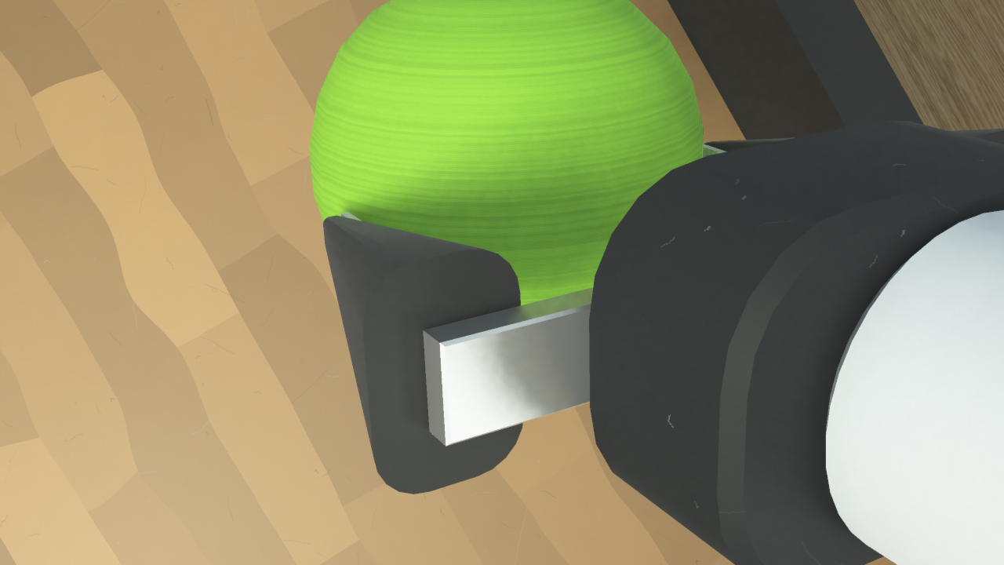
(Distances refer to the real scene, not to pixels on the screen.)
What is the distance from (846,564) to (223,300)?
1.141 feet

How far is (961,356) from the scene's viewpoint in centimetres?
13.2

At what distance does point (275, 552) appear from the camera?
1.549ft

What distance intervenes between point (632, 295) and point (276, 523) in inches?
13.57

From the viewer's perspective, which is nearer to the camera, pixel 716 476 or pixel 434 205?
pixel 716 476

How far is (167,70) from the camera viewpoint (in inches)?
18.53

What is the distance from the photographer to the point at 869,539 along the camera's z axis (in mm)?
151

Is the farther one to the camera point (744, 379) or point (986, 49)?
point (986, 49)

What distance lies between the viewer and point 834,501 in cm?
15.1

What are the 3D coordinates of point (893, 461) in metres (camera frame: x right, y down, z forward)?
(0.045, 0.020, 0.138)

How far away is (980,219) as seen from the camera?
14.7cm

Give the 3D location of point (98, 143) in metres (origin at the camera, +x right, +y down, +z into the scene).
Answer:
(-0.158, -0.054, 0.471)

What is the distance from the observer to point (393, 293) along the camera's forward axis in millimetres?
159

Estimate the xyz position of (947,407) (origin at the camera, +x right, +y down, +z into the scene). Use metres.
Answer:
(0.049, 0.014, 0.132)

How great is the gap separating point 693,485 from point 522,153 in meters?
0.08

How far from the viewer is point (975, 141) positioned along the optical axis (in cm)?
17.1

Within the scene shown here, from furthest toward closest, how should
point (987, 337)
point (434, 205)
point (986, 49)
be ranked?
point (986, 49) → point (434, 205) → point (987, 337)

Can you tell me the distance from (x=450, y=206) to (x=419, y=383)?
0.191 ft

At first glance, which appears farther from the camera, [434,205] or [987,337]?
[434,205]

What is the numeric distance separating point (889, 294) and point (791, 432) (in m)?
0.02

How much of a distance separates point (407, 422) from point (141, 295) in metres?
0.33

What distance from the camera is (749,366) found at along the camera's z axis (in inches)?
5.56

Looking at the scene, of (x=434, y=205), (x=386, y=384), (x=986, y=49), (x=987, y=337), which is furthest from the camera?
(x=986, y=49)
